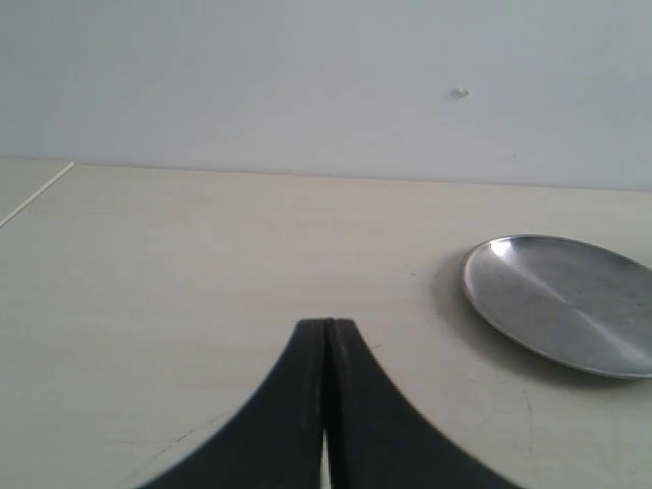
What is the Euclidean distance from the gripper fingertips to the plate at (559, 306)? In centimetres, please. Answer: 40.4
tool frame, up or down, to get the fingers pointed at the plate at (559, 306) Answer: down
